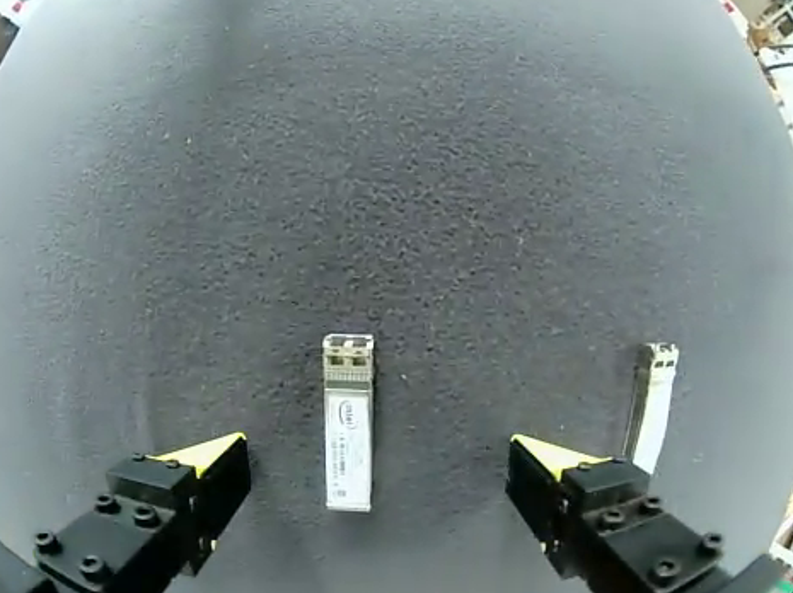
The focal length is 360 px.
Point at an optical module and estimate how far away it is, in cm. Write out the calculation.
Pixel: (348, 445)
Endpoints: (324, 423), (372, 423)
Size in pixels = 372 - 324 = 48 px
Actual size: about 1.4 cm
Depth = focal length * actual size / size in pixels = 360 * 1.4 / 48 = 10.5 cm
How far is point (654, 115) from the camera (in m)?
0.106
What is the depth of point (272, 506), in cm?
10.4
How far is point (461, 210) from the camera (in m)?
0.107
